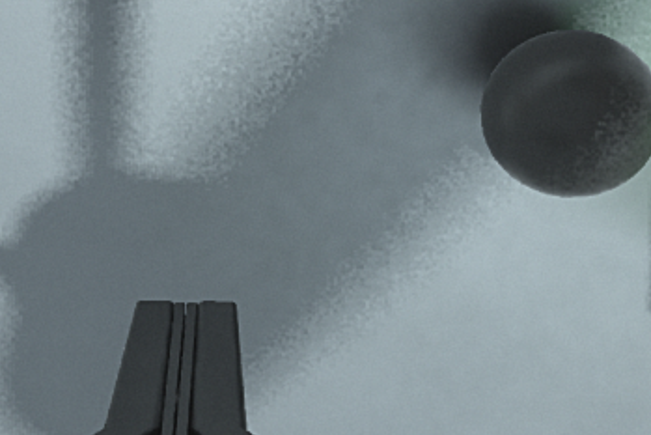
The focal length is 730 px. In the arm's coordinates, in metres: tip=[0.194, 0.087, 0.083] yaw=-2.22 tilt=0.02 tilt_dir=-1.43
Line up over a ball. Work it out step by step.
Ball: at (571, 112)
Where the gripper would land: (201, 126)
Error right in the picture ≈ 0.080 m
Error up in the picture ≈ 0.028 m
Picture right, in the arm's axes = (cos(yaw), sin(yaw)) = (cos(-2.22), sin(-2.22)) = (-0.605, -0.797)
Picture up, in the arm's axes = (-sin(yaw), cos(yaw)) = (0.797, -0.605)
Move = error right × picture right + error up × picture up = 0.080 × (-0.605, -0.797) + 0.028 × (0.797, -0.605) = (-0.026, -0.081) m
Target = tip + move = (0.194, 0.087) + (-0.026, -0.081) = (0.168, 0.006) m
Distance to move = √((-0.026)² + (-0.081)²) = 0.085 m
Lined up before the move (within 0.02 m)? 0.085 ≥ 0.02, so no
